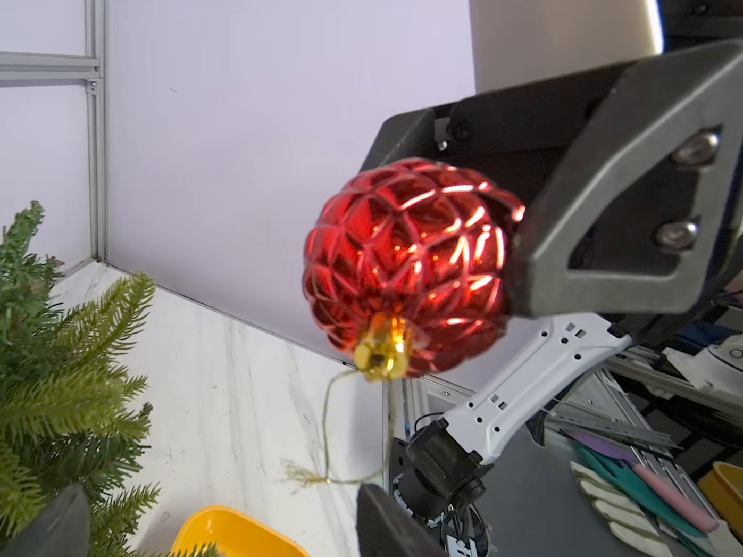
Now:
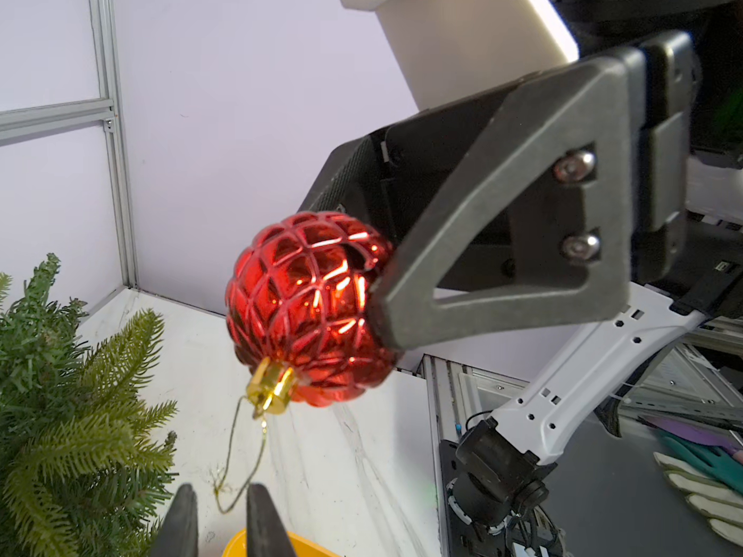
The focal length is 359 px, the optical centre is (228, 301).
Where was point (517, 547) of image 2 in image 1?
[450, 539]
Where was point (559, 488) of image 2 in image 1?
[495, 486]
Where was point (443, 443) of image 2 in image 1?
[393, 440]
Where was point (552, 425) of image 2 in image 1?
[496, 429]
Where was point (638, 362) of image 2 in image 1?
[574, 376]
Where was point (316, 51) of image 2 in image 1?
[314, 45]
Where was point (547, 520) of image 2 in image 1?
[477, 516]
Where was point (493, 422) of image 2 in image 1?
[444, 423]
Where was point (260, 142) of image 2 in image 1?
[249, 129]
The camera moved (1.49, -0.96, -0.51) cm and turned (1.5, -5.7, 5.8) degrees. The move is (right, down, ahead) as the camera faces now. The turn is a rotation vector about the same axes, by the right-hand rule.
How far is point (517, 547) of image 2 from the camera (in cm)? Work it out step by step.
Same point in image 1: (450, 539)
Lens distortion: small, but non-square pixels can throw off triangulation
Depth by eye ≈ 47.1 cm
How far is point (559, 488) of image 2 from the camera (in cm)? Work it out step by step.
Same point in image 1: (495, 486)
Lens distortion: small, but non-square pixels can throw off triangulation
Depth by eye ≈ 54.0 cm
